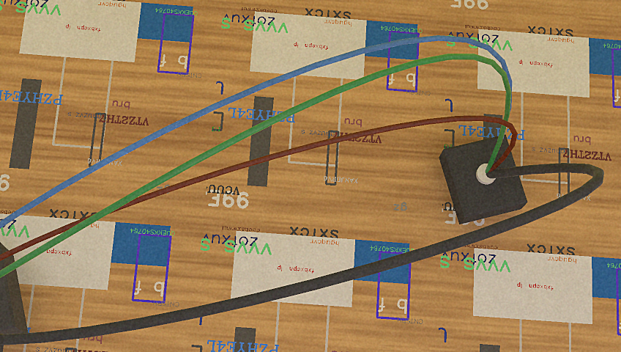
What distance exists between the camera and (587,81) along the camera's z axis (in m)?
0.897

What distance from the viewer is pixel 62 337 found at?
2.204ft

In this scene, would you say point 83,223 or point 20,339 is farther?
point 20,339

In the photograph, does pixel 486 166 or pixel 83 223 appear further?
pixel 486 166

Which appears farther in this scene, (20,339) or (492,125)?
(492,125)

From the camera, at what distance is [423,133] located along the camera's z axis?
0.877 m

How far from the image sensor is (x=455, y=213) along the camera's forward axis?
85.9cm

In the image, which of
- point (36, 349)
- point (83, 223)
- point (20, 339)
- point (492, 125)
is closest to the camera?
point (83, 223)

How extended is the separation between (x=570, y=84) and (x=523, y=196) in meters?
0.122

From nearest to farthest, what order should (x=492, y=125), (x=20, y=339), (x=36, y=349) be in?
(x=20, y=339), (x=36, y=349), (x=492, y=125)

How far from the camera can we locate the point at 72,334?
669mm

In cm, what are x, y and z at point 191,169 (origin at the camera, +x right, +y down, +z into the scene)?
(-9.7, -0.6, 85.8)

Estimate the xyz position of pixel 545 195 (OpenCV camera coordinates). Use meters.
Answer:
(0.193, 0.016, 0.867)

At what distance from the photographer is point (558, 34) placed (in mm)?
908

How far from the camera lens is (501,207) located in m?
0.836

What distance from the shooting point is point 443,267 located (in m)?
0.846

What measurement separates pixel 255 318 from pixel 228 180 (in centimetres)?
11.4

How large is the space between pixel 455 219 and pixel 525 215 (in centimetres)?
21.9

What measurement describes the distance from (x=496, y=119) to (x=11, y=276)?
1.243 feet

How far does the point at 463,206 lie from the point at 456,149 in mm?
47

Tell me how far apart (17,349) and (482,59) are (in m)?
0.421

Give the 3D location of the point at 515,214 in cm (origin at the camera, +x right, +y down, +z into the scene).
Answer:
(16.8, 3.1, 86.1)

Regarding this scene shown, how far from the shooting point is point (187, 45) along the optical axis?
88.8 centimetres
